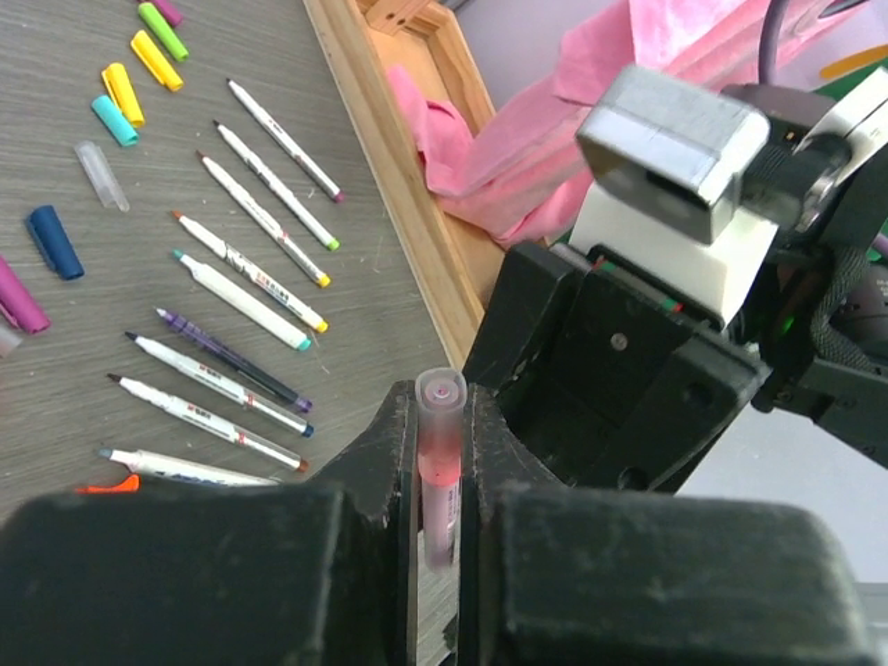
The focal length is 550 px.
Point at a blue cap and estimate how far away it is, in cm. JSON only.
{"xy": [45, 225], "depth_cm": 29.3}
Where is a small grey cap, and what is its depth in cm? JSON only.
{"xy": [10, 339], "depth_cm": 26.3}
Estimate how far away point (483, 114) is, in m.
0.72
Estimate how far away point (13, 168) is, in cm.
29.9
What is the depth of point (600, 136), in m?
0.14
